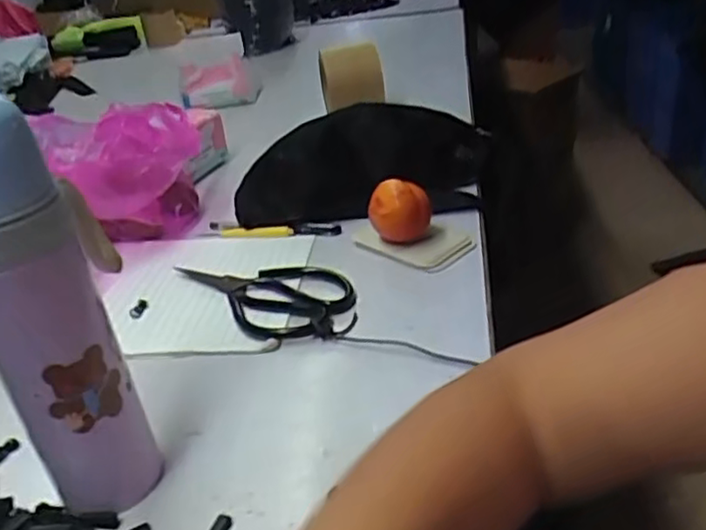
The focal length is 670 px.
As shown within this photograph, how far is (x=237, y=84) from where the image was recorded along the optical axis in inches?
43.82

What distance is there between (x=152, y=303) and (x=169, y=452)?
19.0 cm

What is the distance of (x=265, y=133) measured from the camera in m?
1.17

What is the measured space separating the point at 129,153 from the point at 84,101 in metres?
0.75

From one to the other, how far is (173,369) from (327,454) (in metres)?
0.16

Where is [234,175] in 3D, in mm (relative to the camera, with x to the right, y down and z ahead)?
(-165, -125, 939)

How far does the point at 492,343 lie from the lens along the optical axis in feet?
1.66

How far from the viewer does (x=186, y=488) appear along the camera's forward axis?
1.356 feet

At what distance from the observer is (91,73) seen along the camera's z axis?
159.5 cm

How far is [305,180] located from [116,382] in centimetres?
36.1

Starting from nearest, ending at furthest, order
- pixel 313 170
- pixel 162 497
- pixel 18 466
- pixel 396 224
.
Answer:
pixel 162 497, pixel 18 466, pixel 396 224, pixel 313 170

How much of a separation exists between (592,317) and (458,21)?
56.46 inches

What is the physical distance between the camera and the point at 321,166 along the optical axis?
27.62 inches

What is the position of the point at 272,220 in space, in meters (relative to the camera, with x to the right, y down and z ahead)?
(-0.082, -0.046, 0.684)

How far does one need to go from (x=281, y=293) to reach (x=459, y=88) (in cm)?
125.9

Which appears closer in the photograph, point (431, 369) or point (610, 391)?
point (610, 391)

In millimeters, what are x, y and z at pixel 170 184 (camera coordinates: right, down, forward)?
(-190, -84, 699)

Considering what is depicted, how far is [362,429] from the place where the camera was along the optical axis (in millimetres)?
440

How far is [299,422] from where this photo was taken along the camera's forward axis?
46.0cm

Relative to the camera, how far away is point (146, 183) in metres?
0.66

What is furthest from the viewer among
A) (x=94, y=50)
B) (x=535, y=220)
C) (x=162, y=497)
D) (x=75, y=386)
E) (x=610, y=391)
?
(x=535, y=220)

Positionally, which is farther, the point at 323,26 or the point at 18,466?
the point at 323,26

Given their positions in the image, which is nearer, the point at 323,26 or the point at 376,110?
the point at 376,110
